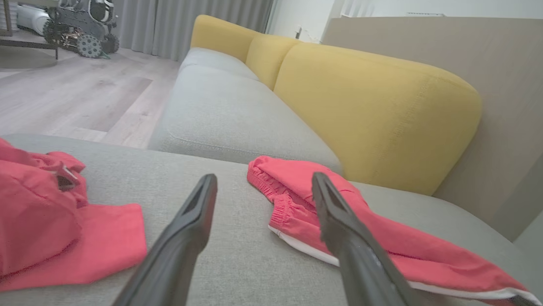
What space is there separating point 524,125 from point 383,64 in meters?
0.417

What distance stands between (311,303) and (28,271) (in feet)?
0.808

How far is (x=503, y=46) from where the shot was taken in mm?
729

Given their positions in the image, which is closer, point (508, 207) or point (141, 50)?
point (508, 207)

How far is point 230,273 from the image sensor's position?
236 mm

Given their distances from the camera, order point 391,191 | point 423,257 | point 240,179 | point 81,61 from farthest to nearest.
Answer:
point 81,61
point 391,191
point 240,179
point 423,257

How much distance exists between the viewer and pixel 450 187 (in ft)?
2.586

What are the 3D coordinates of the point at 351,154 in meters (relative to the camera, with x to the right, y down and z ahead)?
(0.261, 0.004, 0.797)

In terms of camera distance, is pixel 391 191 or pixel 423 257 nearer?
pixel 423 257

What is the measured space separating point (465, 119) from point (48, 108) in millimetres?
1738

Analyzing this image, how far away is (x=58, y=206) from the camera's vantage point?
17.6cm

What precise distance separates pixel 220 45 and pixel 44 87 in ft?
5.451

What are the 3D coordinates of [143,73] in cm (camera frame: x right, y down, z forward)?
(-122.3, -76.6, 225.9)

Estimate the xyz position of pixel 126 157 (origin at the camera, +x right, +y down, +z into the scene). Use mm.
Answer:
(-230, 7, 371)

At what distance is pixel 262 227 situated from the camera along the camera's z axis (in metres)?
0.310

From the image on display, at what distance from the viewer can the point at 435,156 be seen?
0.723 m

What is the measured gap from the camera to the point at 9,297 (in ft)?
0.519

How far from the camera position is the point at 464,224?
0.524 m

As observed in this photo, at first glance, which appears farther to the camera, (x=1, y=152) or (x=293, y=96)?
(x=293, y=96)

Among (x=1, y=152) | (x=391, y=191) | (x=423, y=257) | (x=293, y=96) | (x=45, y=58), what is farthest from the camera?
(x=45, y=58)

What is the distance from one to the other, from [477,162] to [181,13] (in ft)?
11.425

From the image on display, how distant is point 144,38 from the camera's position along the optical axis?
3.099m

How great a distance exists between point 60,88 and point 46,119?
48.4cm
